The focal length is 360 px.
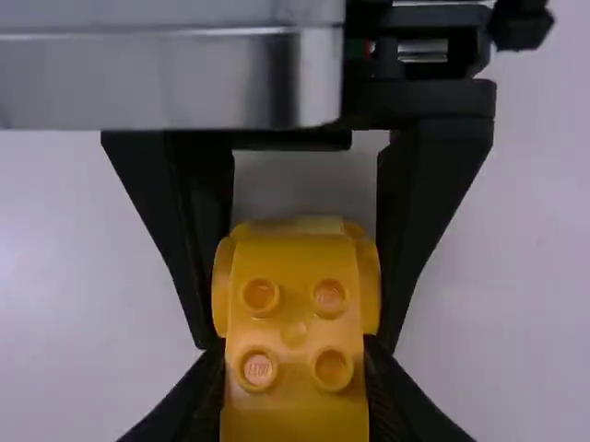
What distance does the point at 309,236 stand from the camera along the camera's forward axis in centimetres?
10.0

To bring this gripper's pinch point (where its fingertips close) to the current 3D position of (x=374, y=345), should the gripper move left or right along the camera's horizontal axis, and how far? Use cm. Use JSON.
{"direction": "right", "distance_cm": 1.8}

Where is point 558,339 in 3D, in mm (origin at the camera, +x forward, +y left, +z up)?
(131, -96, -42)

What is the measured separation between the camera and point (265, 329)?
0.085 m

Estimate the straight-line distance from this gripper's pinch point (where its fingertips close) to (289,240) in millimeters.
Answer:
31

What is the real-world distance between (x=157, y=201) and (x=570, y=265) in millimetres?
156

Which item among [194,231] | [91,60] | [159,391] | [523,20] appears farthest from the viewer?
[159,391]

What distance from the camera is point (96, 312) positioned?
143 millimetres

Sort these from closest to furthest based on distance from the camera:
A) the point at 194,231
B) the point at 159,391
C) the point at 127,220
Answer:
the point at 194,231, the point at 159,391, the point at 127,220

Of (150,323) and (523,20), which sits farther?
(150,323)

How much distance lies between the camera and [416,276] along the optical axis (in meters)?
0.101

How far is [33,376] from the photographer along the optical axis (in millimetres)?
133

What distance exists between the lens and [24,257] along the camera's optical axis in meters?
0.155

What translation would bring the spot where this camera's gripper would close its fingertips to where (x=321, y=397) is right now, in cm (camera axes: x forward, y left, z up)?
(-1.5, -0.5, -0.3)

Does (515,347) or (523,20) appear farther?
(515,347)

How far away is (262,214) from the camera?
0.521 ft

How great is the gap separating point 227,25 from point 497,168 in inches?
6.14

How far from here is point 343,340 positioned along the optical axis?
8.4 cm

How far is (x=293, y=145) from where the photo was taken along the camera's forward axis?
12.2 cm

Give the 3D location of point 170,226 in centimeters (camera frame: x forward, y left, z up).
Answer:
(10.1, 3.5, 0.0)

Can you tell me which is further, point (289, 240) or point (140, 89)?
point (289, 240)

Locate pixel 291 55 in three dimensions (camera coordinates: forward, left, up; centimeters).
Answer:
(4.6, 0.1, 2.2)

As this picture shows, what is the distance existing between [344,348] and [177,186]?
5.8 cm

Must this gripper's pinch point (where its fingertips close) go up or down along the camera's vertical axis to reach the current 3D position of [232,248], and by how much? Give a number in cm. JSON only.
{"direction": "up", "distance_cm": 2.8}

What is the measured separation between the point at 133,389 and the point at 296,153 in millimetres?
119

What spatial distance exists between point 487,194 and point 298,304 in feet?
0.375

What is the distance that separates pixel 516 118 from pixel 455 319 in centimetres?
10.9
